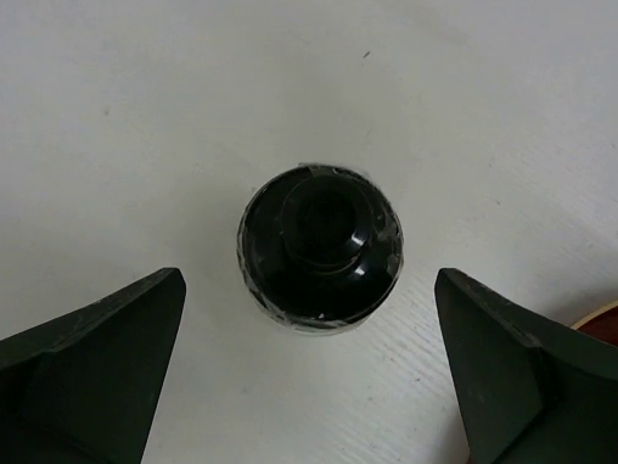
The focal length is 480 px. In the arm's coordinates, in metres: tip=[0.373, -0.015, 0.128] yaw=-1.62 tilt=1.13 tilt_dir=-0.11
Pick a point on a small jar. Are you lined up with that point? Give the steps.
Small jar: pixel (321, 242)
Going straight down, the gripper lands at: (307, 280)
Offset right in the picture: about 0.002 m
Offset up in the picture: about 0.008 m
Picture right, in the arm's axes = (cos(yaw), sin(yaw)) = (cos(-1.62), sin(-1.62)) = (-0.049, -0.999)
Picture up, in the arm's axes = (-sin(yaw), cos(yaw)) = (0.999, -0.049)
Move = offset right * picture right + offset up * picture up = 0.002 * (-0.049, -0.999) + 0.008 * (0.999, -0.049) = (0.008, -0.002) m
Goal = tip + move = (0.373, -0.015) + (0.008, -0.002) = (0.381, -0.017) m
Length of the move = sqrt(0.008^2 + (-0.002)^2) = 0.008 m
Lined up (within 0.02 m)? 0.008 < 0.02, so yes
